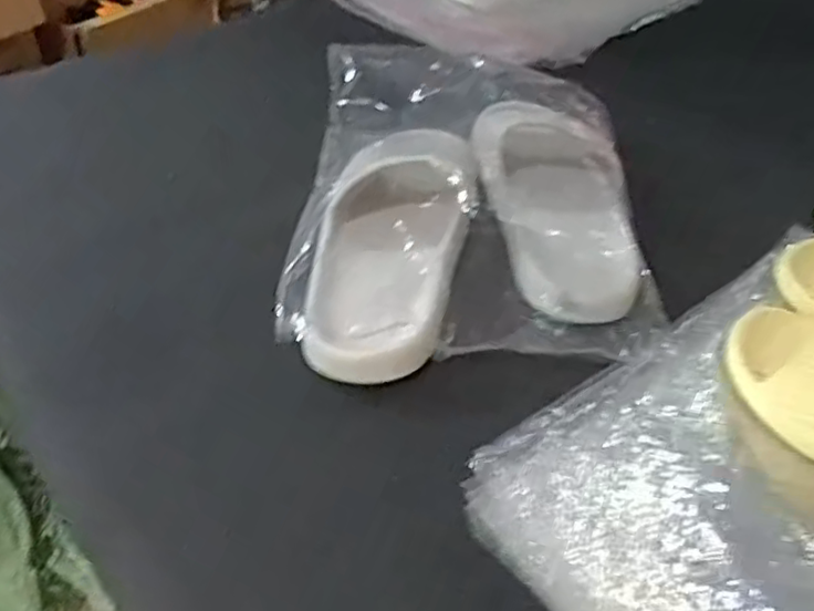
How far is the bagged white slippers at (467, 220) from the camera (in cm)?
57.6
